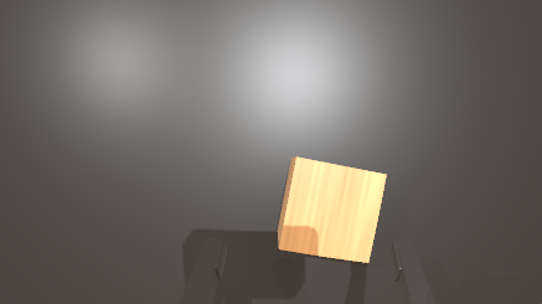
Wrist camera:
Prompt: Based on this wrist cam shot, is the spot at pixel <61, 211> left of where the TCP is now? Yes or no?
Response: Yes.

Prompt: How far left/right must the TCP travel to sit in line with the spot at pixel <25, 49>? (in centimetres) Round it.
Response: Left by 18 centimetres.

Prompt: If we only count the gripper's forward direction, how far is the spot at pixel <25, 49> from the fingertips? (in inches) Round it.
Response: 3 inches.

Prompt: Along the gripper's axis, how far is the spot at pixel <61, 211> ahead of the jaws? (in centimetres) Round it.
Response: 3 centimetres.

